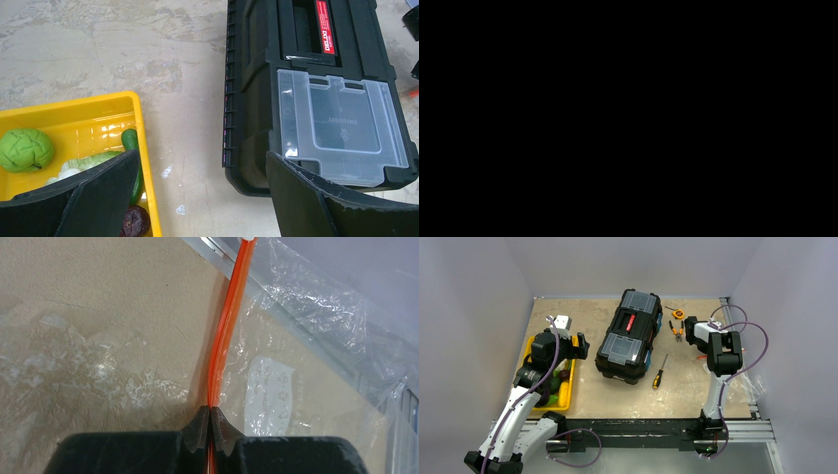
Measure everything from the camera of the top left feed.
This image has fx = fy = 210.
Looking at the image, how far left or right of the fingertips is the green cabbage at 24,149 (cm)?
26.9 left

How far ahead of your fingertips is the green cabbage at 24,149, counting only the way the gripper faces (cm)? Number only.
9.3

